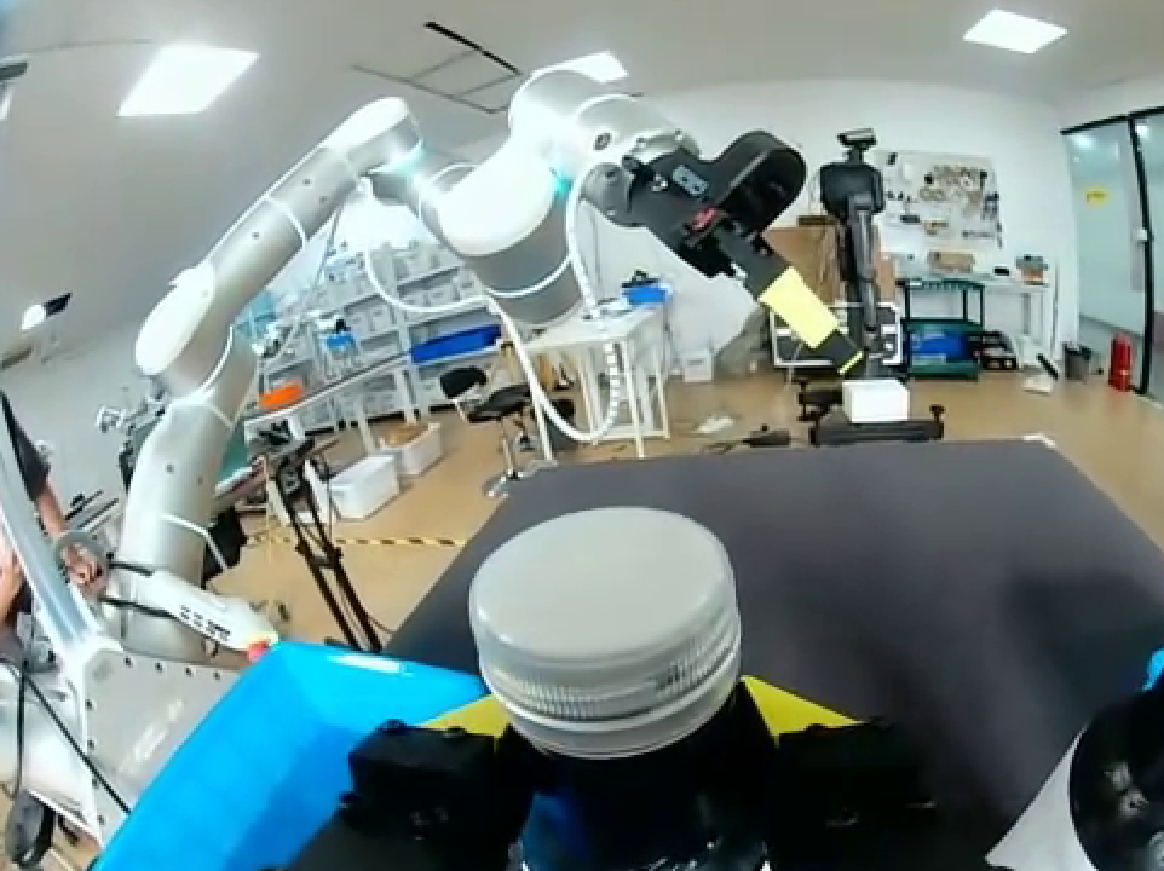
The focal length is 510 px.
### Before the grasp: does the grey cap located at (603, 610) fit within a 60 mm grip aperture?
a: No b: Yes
b

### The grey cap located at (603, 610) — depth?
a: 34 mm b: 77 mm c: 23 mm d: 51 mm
b

